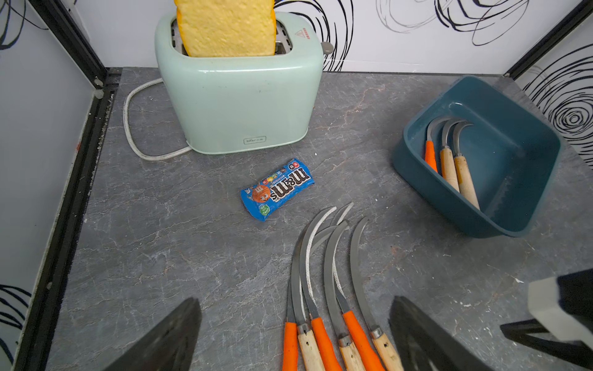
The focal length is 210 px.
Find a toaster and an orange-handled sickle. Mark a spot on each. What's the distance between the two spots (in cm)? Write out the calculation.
Toaster: pixel (244, 101), depth: about 28.4 cm
Orange-handled sickle: pixel (363, 345), depth: about 27.4 cm
Offset across the image: about 34.5 cm
Depth offset = 28.4 - 27.4 = 1.0 cm
Distance = sqrt(offset across the image^2 + depth offset^2) = sqrt(34.5^2 + 1.0^2) = 34.5 cm
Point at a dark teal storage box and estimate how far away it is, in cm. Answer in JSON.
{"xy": [509, 146], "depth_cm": 50.5}
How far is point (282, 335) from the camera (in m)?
0.28
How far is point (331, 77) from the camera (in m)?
0.53
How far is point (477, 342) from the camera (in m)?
0.31
